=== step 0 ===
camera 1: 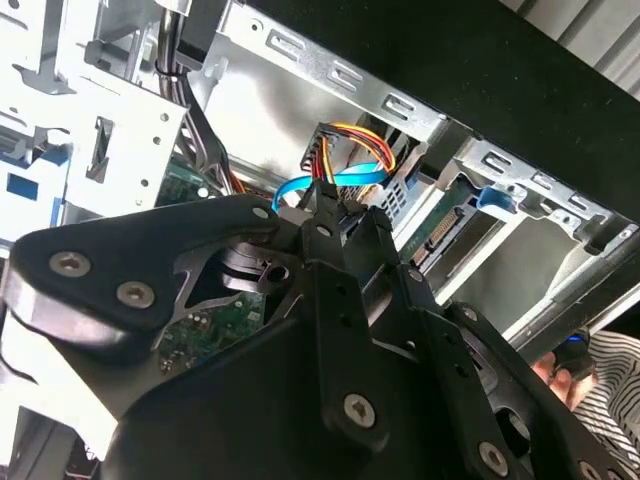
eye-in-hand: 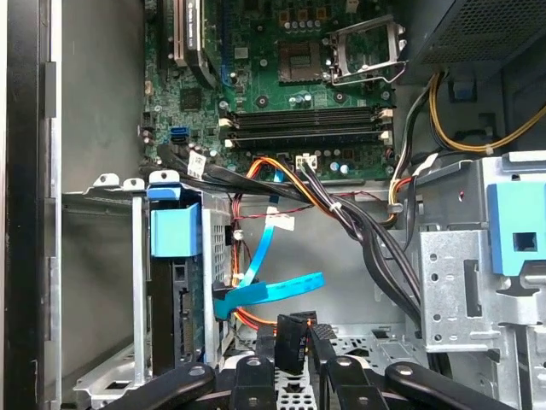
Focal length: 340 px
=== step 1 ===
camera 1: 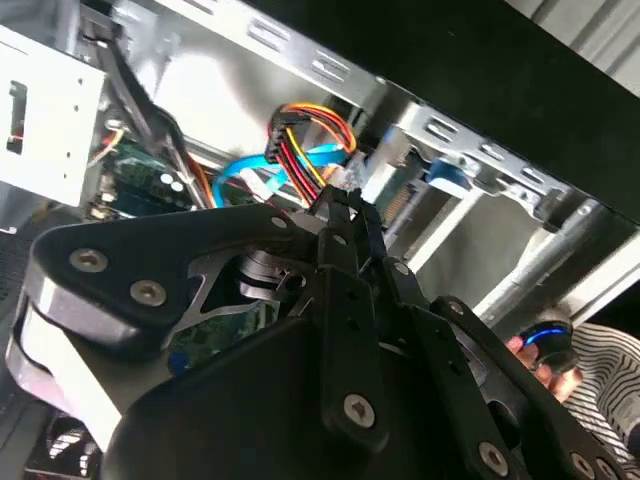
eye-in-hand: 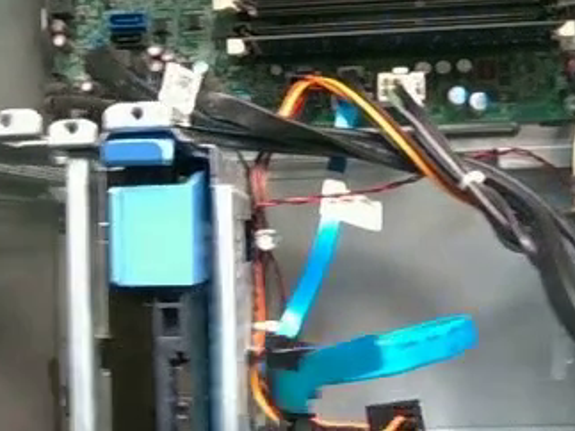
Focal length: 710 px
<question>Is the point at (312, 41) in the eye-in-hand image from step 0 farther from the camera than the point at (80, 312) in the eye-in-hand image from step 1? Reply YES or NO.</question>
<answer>YES.</answer>
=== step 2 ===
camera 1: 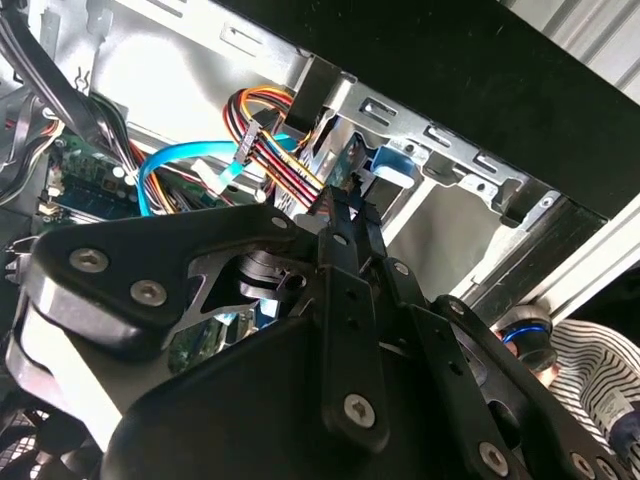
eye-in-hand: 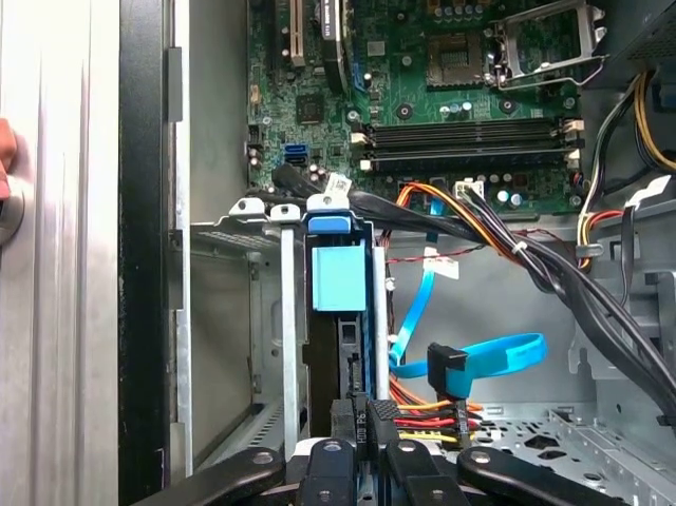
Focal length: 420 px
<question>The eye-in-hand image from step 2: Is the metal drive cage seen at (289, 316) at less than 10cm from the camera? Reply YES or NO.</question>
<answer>NO.</answer>
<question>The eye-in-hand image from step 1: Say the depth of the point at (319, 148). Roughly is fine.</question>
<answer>Around 27cm.</answer>
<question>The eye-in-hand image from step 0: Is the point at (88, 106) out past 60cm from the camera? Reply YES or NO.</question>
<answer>NO.</answer>
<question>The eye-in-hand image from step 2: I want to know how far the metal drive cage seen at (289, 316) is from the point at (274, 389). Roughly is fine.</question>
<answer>Around 18cm.</answer>
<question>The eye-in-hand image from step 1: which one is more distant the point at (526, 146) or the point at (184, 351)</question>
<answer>The point at (526, 146).</answer>
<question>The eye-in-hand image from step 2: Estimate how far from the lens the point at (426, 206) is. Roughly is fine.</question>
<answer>Around 29cm.</answer>
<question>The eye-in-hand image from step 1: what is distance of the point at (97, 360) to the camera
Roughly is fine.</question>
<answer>Around 19cm.</answer>
